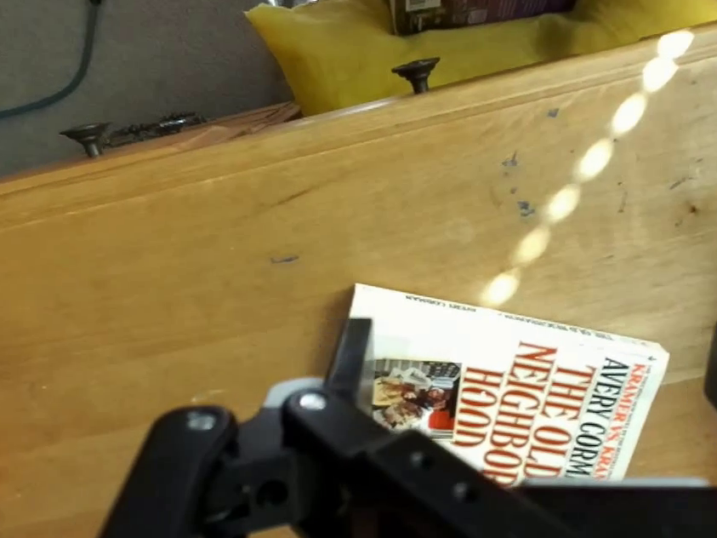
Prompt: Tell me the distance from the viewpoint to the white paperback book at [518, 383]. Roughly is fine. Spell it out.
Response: Thirty-four centimetres

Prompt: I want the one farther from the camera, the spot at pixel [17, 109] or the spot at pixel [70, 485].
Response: The spot at pixel [17, 109]

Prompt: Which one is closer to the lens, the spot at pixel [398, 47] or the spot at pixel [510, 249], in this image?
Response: The spot at pixel [510, 249]

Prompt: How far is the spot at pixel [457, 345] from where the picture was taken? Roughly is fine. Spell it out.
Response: Thirty-three centimetres

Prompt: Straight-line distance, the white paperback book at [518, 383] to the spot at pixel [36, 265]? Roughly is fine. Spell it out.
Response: Twenty-six centimetres

